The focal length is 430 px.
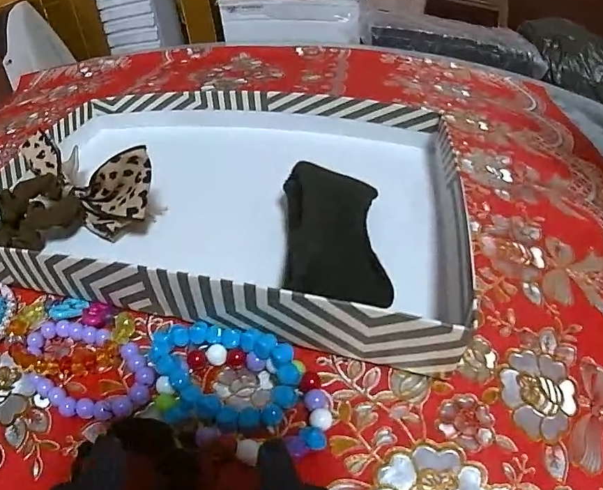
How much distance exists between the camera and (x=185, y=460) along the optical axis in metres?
0.127

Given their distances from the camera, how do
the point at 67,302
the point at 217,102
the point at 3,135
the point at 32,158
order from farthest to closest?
the point at 3,135
the point at 217,102
the point at 32,158
the point at 67,302

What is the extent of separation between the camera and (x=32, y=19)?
3.131 feet

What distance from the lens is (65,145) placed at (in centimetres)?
34.9

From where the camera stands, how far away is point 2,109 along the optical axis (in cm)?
55.9

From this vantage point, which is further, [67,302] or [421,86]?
[421,86]

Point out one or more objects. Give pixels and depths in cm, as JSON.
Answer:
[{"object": "dark red scrunchie", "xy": [176, 488], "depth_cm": 12.0}, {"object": "brown scrunchie", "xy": [34, 213], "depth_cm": 23.7}, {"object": "leopard bow", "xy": [120, 188], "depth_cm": 25.7}, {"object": "striped tray", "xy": [204, 286], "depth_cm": 17.9}, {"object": "black pouch", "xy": [334, 230], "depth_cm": 20.0}]

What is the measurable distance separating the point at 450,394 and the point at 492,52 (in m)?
0.679

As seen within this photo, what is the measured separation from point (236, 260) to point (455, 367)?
13.2 centimetres

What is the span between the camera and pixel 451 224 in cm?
24.5

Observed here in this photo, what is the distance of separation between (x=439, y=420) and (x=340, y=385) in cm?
4.8

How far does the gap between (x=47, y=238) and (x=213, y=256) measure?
0.125 m

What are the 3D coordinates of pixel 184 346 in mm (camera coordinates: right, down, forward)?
(-54, 47, 189)

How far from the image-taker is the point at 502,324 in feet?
0.694

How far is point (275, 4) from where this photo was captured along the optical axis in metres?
0.697

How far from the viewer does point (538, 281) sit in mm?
238

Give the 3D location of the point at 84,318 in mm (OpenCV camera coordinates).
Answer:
(-111, 36, 197)

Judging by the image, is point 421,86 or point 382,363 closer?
point 382,363
